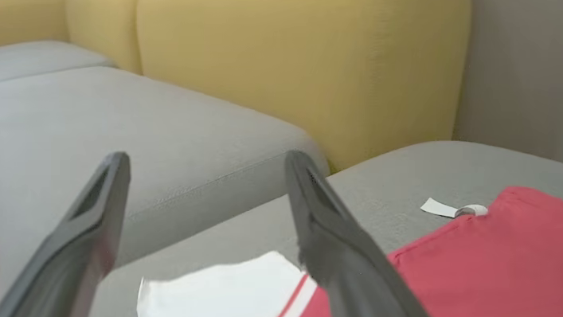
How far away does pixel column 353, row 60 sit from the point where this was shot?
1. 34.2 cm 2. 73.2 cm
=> 2
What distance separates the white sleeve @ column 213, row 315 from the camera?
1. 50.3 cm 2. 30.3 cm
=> 2
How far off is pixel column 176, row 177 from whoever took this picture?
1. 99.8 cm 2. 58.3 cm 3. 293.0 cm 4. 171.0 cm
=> 2
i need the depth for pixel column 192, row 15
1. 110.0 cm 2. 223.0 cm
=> 1
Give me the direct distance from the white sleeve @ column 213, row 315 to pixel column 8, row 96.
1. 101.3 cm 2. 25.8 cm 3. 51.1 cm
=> 1
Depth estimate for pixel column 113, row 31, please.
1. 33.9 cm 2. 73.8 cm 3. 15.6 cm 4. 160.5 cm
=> 4
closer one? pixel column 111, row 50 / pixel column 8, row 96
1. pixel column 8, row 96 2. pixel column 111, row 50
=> 1
